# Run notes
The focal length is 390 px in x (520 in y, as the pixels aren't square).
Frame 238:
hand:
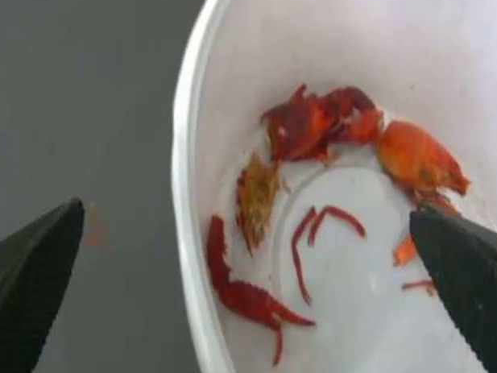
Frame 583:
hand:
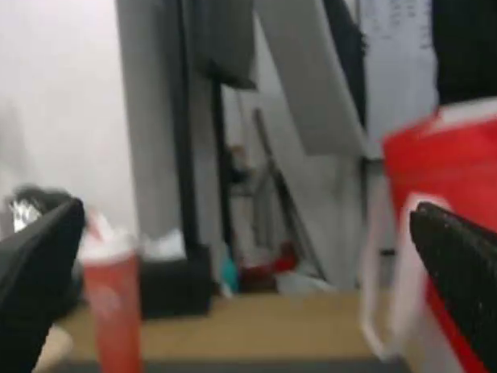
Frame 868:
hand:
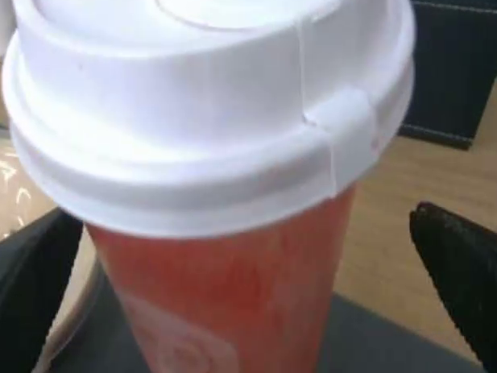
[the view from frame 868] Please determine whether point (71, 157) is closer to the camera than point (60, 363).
Yes
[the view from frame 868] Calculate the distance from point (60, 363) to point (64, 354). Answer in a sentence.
The 3D distance between point (60, 363) and point (64, 354) comes to 0.5 centimeters.
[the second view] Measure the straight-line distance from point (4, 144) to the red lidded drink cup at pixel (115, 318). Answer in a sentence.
In the real scene, point (4, 144) and the red lidded drink cup at pixel (115, 318) are separated by 61.0 centimeters, point to point.
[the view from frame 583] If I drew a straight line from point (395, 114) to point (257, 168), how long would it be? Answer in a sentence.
The straight-line distance between point (395, 114) and point (257, 168) is 101.8 centimeters.
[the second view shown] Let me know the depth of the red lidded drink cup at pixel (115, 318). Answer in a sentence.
The red lidded drink cup at pixel (115, 318) appears at a camera distance of 54.1 centimeters.
